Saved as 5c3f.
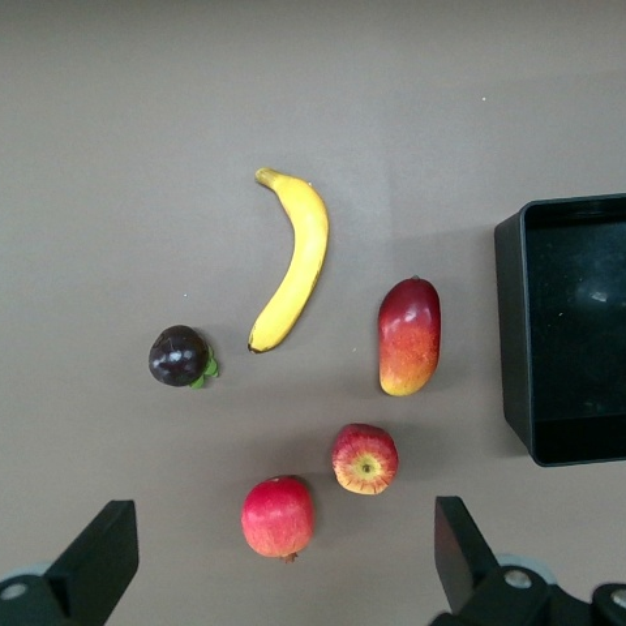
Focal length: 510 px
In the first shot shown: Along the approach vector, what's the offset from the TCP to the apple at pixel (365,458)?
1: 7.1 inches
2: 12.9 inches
2
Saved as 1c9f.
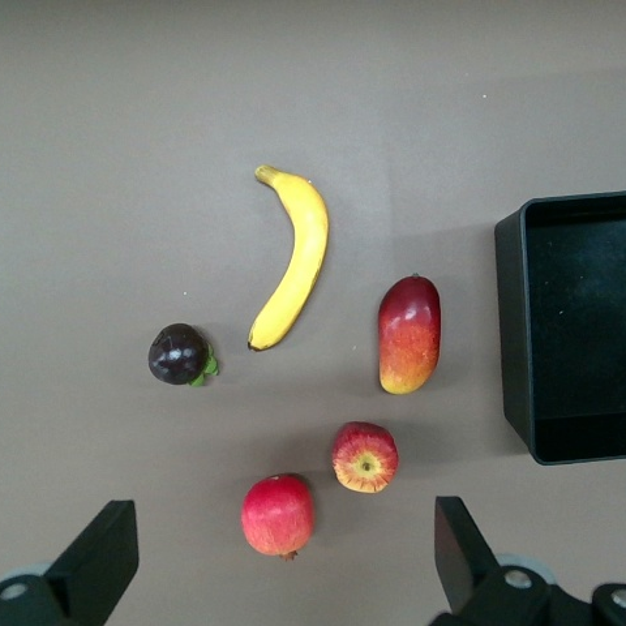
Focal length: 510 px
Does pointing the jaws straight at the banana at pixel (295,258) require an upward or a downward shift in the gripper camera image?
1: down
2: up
2
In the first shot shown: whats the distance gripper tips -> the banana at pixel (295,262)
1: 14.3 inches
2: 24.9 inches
1
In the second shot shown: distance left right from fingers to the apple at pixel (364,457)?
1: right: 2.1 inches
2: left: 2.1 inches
1
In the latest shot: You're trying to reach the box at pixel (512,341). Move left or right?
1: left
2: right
2
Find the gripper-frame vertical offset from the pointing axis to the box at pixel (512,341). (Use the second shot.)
up: 0.5 inches
